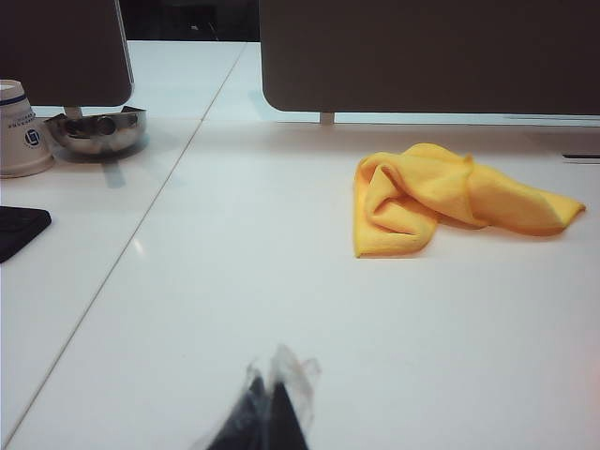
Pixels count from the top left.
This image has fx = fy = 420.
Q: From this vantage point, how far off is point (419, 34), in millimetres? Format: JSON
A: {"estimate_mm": 605}
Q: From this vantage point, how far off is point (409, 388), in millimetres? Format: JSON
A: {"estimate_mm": 264}
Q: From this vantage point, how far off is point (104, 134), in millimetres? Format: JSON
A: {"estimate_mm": 522}
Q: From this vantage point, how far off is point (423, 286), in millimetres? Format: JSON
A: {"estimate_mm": 346}
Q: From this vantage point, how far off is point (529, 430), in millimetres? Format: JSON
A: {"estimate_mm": 241}
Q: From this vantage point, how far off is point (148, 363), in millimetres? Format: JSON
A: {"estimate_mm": 277}
